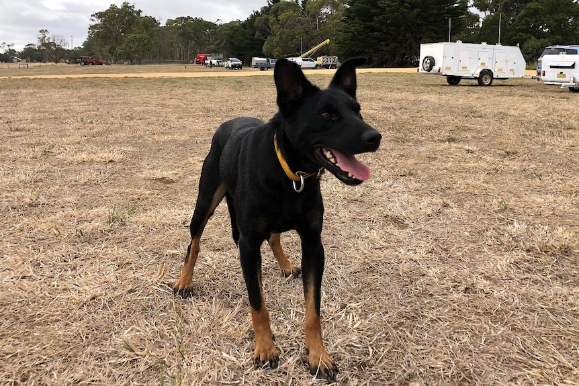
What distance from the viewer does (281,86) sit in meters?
2.00

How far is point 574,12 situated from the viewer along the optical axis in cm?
4316

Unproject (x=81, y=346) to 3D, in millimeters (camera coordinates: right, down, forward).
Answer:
(-1119, 828, 2168)

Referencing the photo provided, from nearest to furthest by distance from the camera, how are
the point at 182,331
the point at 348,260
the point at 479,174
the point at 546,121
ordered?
the point at 182,331
the point at 348,260
the point at 479,174
the point at 546,121

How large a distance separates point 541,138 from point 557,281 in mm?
5114

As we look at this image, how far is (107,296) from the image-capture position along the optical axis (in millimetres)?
2621

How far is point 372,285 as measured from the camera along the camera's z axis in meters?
2.79

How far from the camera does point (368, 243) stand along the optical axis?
11.1 feet

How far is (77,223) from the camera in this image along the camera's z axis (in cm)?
370

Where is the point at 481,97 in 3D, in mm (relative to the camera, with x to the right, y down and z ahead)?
(6570, -3291, 13797)

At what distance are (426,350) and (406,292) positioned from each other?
58 centimetres

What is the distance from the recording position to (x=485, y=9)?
55.7 metres

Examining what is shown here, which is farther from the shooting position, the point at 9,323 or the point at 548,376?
the point at 9,323

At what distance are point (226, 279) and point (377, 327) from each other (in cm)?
112

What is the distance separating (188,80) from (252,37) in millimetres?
50780

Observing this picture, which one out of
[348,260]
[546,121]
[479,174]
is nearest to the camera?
[348,260]

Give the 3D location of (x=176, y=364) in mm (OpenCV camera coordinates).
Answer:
(-575, 870, 2045)

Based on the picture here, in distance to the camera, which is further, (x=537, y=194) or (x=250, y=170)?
(x=537, y=194)

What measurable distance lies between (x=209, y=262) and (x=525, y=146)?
18.8 feet

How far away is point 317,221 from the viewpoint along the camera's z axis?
2104 millimetres

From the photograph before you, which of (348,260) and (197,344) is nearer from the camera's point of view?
(197,344)

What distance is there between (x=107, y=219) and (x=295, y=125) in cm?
256

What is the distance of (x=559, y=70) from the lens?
619 inches
